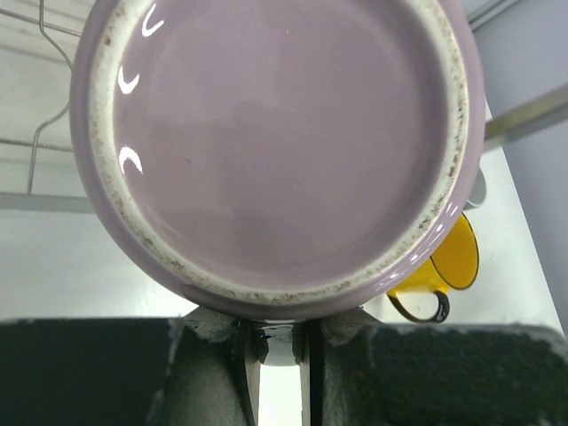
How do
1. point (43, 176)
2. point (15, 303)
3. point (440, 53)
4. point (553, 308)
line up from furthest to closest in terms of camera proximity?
point (553, 308) > point (43, 176) > point (15, 303) > point (440, 53)

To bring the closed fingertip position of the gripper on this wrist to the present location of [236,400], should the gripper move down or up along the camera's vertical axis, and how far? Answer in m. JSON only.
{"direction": "down", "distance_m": 0.018}

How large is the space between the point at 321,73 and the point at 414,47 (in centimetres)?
2.0

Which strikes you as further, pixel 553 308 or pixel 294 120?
pixel 553 308

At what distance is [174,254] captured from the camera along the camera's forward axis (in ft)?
0.251

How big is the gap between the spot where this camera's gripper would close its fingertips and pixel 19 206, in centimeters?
18.1

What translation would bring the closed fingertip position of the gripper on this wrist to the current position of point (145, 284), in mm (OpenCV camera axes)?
(-99, 30, 97)

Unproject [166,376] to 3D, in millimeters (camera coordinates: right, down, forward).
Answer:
(-13, 18, 38)

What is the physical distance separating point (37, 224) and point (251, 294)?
208 millimetres

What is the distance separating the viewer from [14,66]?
233 mm

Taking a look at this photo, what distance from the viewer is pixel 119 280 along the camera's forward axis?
238 millimetres

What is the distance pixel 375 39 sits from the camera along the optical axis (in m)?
0.075

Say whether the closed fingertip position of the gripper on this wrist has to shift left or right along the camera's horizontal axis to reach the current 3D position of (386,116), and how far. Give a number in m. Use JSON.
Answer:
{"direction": "right", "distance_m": 0.023}

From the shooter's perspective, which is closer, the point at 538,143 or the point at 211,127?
the point at 211,127

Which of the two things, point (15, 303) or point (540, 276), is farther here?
point (540, 276)

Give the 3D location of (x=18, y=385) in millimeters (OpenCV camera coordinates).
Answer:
(-23, 15, 30)

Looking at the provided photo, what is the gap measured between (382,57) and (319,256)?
46 mm

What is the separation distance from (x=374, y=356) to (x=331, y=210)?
0.135 feet

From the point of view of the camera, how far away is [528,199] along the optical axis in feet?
2.219

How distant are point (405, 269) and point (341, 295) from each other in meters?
0.016

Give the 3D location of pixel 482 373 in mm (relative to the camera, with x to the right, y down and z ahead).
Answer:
(18, 14, 31)

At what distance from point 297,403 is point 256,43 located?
0.292 metres

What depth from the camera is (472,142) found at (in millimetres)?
74

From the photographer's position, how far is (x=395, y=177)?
78mm

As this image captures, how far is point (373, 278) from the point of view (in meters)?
0.076

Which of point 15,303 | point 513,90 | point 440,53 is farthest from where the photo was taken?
point 513,90

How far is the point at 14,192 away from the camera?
0.216m
